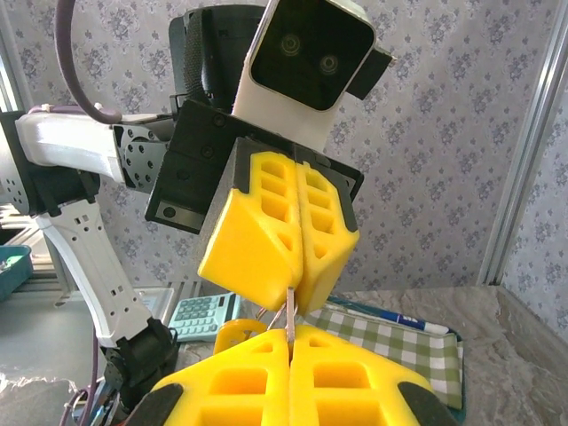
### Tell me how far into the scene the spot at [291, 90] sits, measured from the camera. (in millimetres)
157mm

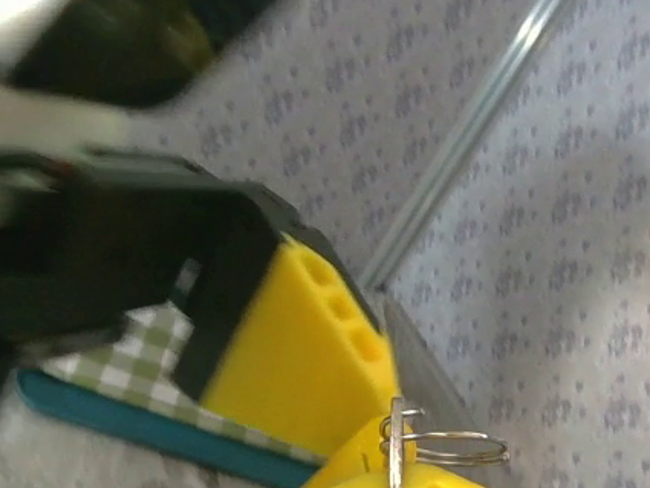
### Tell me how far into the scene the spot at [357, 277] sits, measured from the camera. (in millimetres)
1019mm

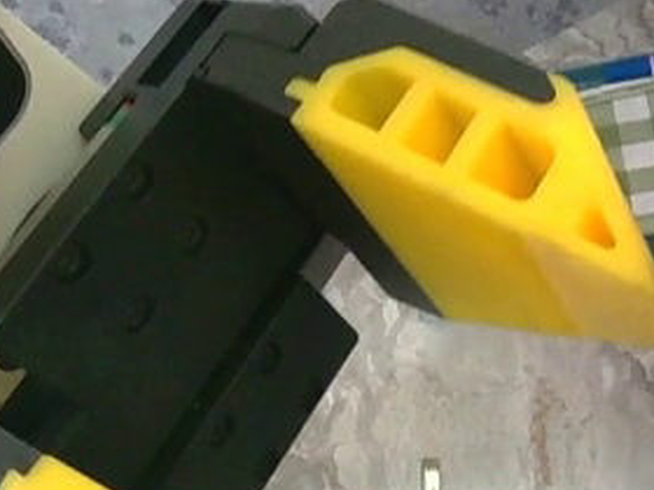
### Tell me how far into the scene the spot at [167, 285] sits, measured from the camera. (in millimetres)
157mm

